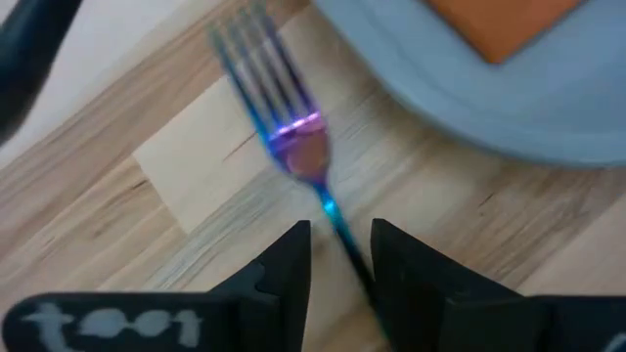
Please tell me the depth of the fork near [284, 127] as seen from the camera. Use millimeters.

121 millimeters.

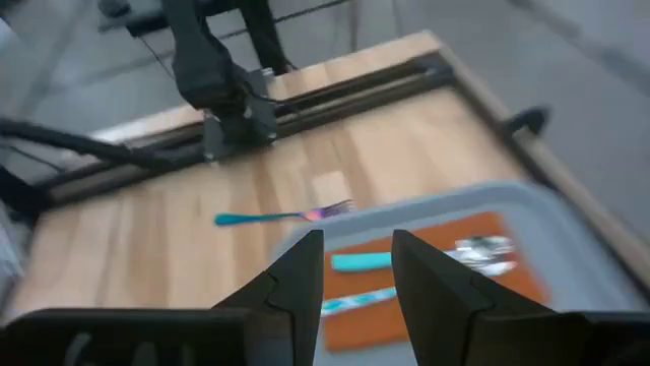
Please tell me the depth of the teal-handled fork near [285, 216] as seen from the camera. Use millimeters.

458 millimeters.

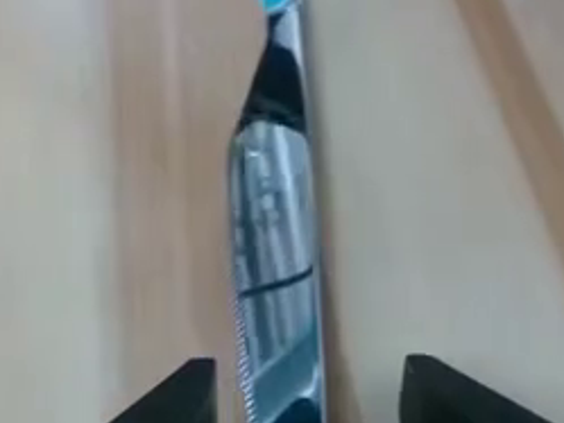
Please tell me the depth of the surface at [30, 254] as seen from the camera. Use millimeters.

154 millimeters.

